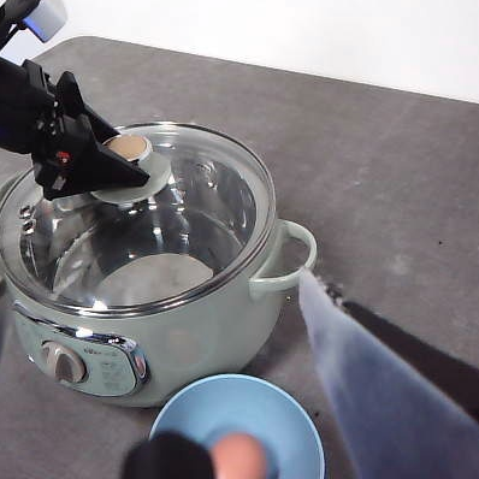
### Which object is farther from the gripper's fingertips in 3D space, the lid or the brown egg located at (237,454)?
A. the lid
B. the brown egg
A

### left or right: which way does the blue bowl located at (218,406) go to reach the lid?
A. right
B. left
B

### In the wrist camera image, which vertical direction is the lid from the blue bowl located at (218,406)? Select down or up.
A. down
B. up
B

